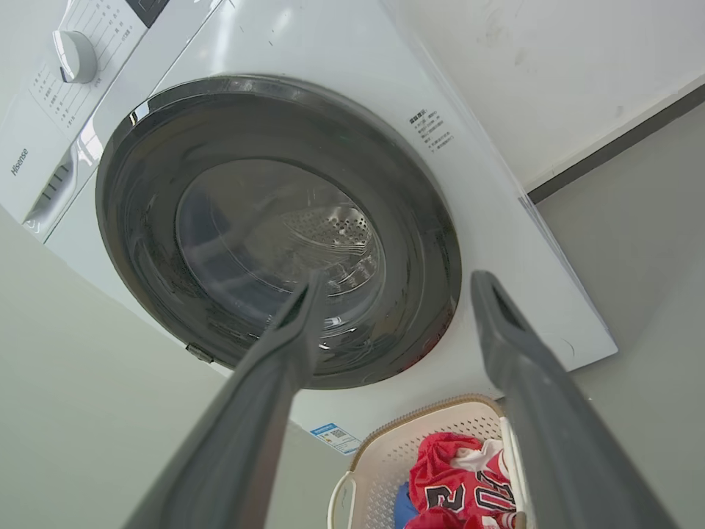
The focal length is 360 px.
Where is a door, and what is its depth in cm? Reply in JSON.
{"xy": [278, 235], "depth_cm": 54.3}
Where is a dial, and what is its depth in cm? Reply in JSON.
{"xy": [76, 54], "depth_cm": 37.5}
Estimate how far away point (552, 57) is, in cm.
85.6
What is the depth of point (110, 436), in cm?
106.5
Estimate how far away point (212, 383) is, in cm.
139.0
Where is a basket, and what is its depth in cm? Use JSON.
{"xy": [396, 449], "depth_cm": 64.2}
